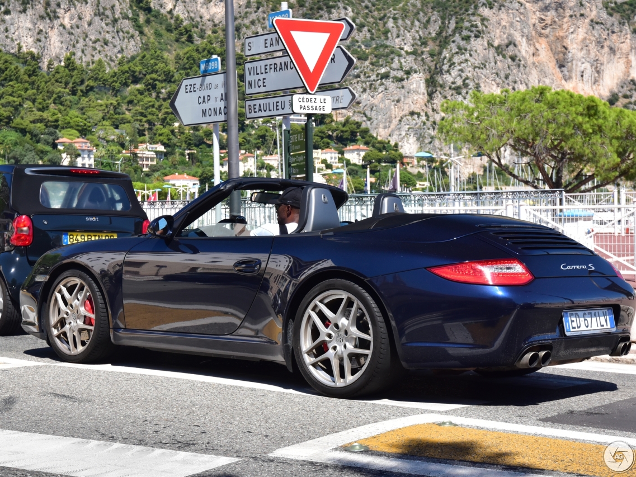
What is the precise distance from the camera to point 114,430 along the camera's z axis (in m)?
4.15

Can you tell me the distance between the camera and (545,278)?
15.1 feet

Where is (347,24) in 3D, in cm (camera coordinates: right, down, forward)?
(33, -234, 943)

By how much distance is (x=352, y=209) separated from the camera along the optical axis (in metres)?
12.5

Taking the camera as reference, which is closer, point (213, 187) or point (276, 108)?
point (213, 187)

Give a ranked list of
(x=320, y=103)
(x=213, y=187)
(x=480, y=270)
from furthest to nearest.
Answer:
(x=320, y=103), (x=213, y=187), (x=480, y=270)

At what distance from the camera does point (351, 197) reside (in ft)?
41.9

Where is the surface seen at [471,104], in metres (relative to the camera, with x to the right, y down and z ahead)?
(12.08, -10.58, 67.62)

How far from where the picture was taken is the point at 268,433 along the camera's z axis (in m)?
4.07

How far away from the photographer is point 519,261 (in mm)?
4582

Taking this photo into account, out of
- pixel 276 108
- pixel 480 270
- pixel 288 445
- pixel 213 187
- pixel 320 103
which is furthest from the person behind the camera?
pixel 276 108

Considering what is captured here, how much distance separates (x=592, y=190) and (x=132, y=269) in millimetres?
61267

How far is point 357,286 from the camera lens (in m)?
4.79

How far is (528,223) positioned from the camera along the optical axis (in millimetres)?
5233

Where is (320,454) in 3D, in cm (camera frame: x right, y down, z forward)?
(1, 91, 362)

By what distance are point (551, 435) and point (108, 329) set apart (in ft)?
11.1

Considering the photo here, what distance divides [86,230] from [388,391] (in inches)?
165

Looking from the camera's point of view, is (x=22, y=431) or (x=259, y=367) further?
(x=259, y=367)

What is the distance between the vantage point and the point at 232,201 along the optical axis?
32.9ft

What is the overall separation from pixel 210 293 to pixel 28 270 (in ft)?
10.9

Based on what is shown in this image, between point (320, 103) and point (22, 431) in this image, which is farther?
point (320, 103)

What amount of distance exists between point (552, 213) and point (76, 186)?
631cm

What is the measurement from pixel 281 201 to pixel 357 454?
2.56 metres
